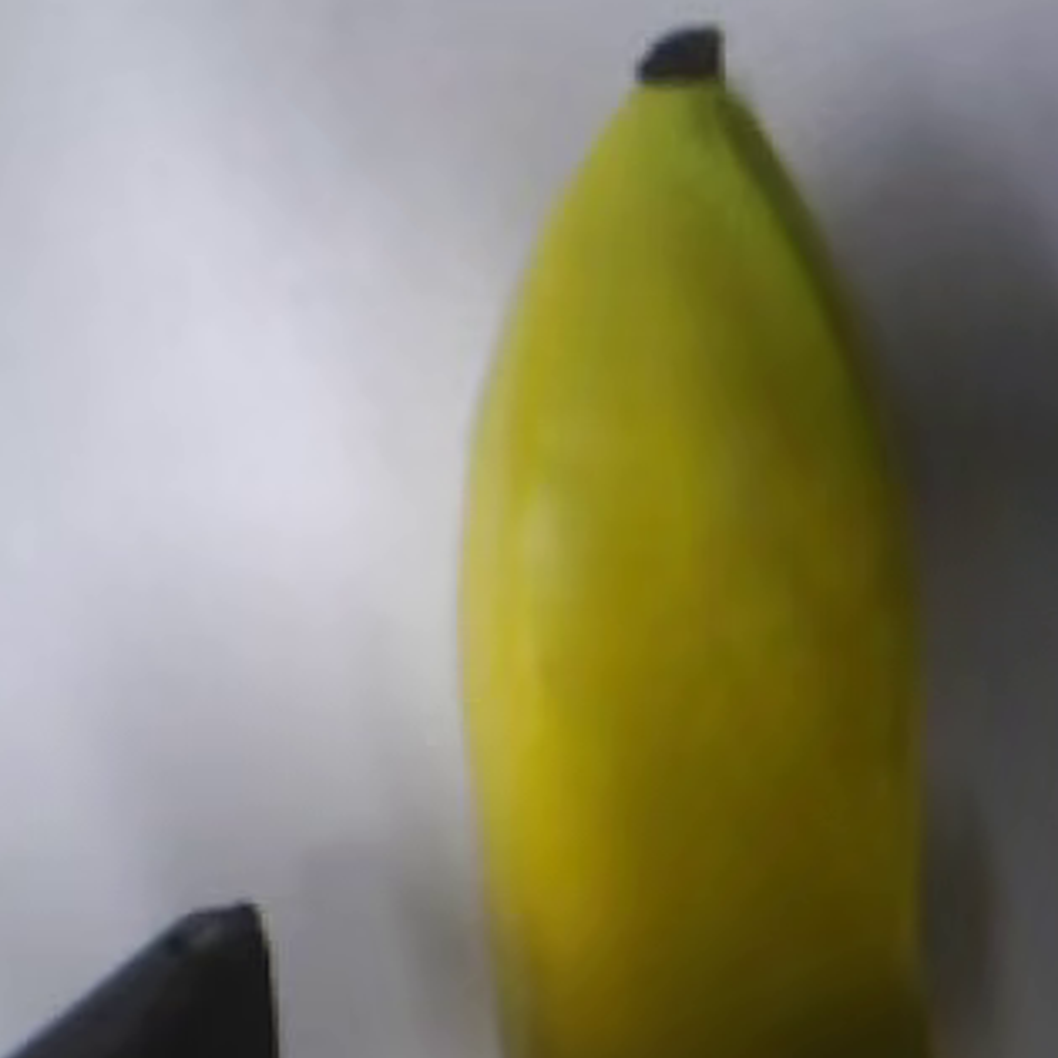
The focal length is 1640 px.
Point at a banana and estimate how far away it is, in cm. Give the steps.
Location: (690, 713)
Edge pixels: (479, 792), (921, 731)
Span in the image = √((921 - 479)² + (792 - 731)²) = 446 px
True span ≈ 3.2 cm
Distance = focal length · true span / span in the image = 1640 · 3.2 / 446 = 11.8 cm
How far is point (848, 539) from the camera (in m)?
0.110
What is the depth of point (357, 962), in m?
0.154
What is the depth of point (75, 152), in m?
0.136
